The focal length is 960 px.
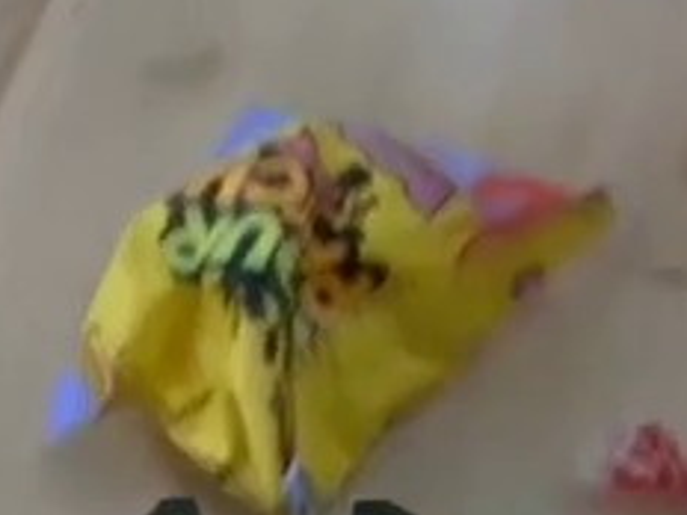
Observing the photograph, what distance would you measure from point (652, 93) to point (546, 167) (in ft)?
0.095

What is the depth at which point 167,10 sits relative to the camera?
0.628 feet

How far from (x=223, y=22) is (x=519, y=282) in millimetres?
84

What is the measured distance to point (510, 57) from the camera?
0.626 feet

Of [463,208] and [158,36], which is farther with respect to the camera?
[158,36]

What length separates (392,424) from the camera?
5.44 inches

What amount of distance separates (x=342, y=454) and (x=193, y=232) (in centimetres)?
3.5

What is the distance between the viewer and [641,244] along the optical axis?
16.5 cm

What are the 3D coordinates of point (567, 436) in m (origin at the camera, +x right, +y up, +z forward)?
(0.031, -0.026, 0.141)

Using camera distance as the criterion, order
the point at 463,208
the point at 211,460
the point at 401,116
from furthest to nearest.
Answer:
the point at 401,116 > the point at 463,208 > the point at 211,460

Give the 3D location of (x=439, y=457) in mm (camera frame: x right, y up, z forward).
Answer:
(13, -28, 137)

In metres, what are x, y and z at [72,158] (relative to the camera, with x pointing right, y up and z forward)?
(-0.047, 0.017, 0.165)

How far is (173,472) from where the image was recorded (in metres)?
0.131

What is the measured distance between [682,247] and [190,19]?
0.098 metres

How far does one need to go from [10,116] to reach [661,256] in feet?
0.372

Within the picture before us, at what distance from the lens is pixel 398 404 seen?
0.442ft

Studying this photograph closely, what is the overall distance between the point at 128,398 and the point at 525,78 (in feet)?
0.325

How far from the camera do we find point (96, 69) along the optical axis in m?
0.180

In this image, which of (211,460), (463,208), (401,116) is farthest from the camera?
(401,116)

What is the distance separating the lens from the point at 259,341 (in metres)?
0.119

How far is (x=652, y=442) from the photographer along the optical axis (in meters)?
0.136

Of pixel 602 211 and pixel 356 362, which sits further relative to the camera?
pixel 602 211
